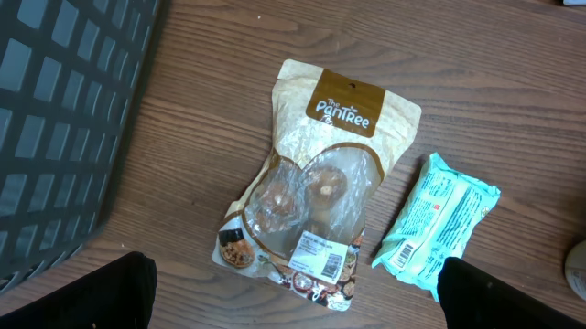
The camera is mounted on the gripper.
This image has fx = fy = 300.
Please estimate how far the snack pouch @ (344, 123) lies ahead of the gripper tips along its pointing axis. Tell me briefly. 202 mm along the approach axis.
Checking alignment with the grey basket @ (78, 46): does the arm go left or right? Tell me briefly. Left, that's it.
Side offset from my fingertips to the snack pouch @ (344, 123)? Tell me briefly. I'd say 48 mm to the right.
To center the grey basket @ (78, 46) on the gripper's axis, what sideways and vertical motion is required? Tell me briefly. Go 141 mm to the left and 58 mm up.
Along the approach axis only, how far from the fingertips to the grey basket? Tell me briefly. About 136 mm, forward only.
